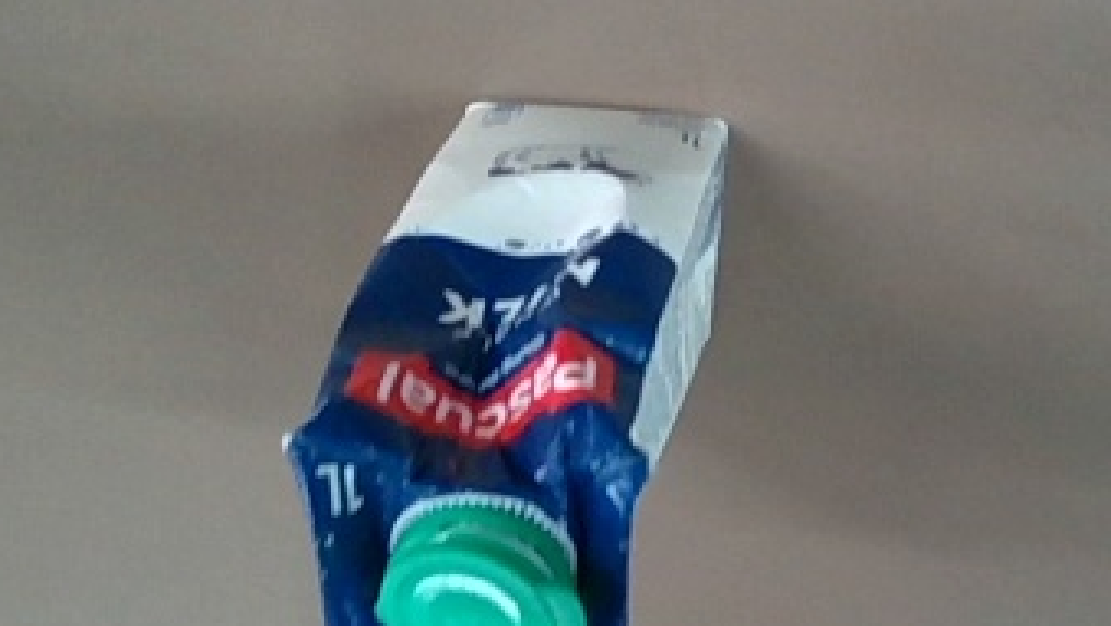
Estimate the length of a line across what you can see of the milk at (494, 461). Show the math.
Real span ≈ 5.6 cm
Edge pixels: (294, 433), (644, 482)
Span in the image = √((644 - 294)² + (482 - 433)²) = 353 px
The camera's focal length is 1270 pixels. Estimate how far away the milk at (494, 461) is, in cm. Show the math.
Depth = focal length × real span / span in the image = 1270 × 5.6 / 353 = 20.1 cm
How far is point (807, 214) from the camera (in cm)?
37.1
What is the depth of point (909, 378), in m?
0.394
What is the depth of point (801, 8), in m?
0.344
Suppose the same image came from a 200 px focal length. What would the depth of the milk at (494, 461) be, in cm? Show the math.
Depth = focal length × real span / span in the image = 200 × 5.6 / 353 = 3.2 cm
